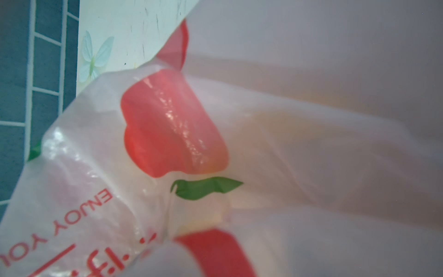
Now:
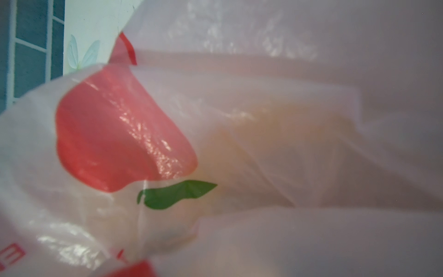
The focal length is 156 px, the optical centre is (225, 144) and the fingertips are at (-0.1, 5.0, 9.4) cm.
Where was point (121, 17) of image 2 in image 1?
[134, 17]
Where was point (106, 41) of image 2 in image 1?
[120, 38]
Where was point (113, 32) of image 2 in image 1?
[126, 30]
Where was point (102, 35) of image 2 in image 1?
[116, 32]
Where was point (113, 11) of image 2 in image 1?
[127, 11]
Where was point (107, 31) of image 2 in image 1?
[121, 28]
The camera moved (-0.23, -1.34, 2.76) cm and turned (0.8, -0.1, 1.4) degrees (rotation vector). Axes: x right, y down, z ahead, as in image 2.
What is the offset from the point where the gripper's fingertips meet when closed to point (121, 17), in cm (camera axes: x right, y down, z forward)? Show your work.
Same point in image 1: (134, 17)
Lens distortion: small, but non-square pixels can throw off triangulation
Estimated depth ≈ 18.6 cm
Right of the camera ≈ -12.5 cm
Down from the camera ≈ -14.2 cm
Offset = (right, down, depth) − fingertips = (-12.5, -14.2, 18.6) − (-0.1, 5.0, 9.4) = (-12.4, -19.2, 9.2) cm
Would closing now pinch that exact spot? no
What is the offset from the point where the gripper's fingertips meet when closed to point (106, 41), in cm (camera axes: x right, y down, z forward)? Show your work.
Same point in image 1: (120, 38)
Lens distortion: small
With the camera's turn undone = (120, 38) rotated by (-0.8, 0.1, -1.4) degrees = (119, 44)
Disparity in x = 119 − 106 = 13 px
Pixels from centre = 119 − 225 = -106 px
Depth = (focal length × move right − pixels from centre × move ahead) / disparity = (156 × (-0.23) − (-106) × 2.76) / 13 = (-35.88 − (-292.56)) / 13 = 256.68 / 13 = 19.7 cm
Right of the camera ≈ -15.0 cm
Down from the camera ≈ -12.2 cm
Offset = (right, down, depth) − fingertips = (-15.0, -12.2, 19.7) − (-0.1, 5.0, 9.4) = (-14.9, -17.2, 10.3) cm
Would closing now pinch that exact spot? no
